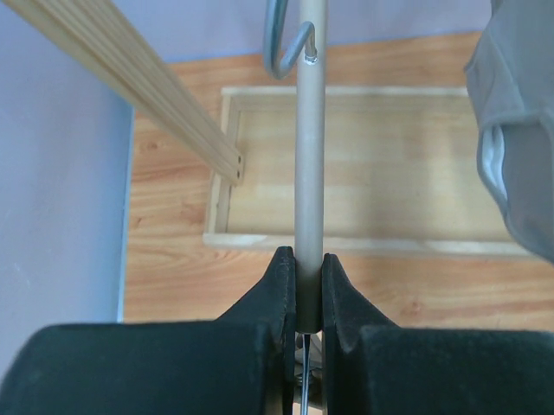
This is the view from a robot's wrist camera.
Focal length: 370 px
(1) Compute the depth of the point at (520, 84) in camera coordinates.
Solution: 21.5 cm
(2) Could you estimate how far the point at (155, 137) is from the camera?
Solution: 62.4 cm
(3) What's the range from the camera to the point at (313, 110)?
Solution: 12.3 cm
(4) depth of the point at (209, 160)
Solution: 45.6 cm
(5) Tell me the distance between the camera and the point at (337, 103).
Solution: 55.2 cm
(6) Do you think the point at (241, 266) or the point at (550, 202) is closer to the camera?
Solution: the point at (550, 202)
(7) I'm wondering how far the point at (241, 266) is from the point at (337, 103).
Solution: 27.8 cm
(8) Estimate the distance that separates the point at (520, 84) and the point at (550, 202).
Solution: 8.0 cm
